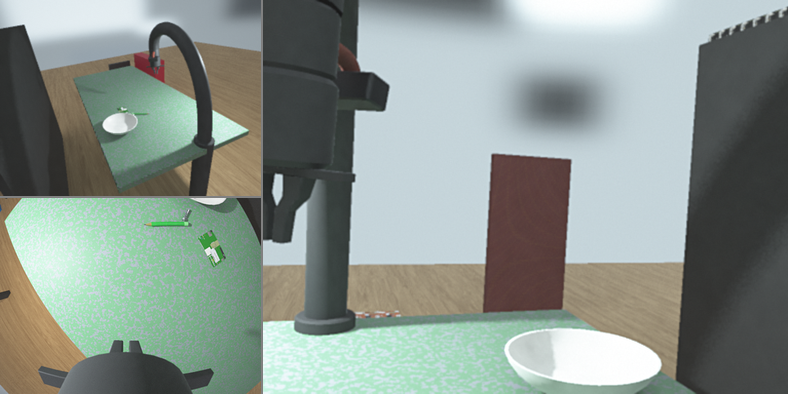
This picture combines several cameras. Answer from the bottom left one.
farther of the pen at 167,223 and the point at 227,391: The point at 227,391.
the card at 212,247 depth: 27.3 centimetres.
the point at 236,252 distance from viewpoint: 27.1 centimetres.
the bolt at 185,215 range from camera: 25.4 centimetres.
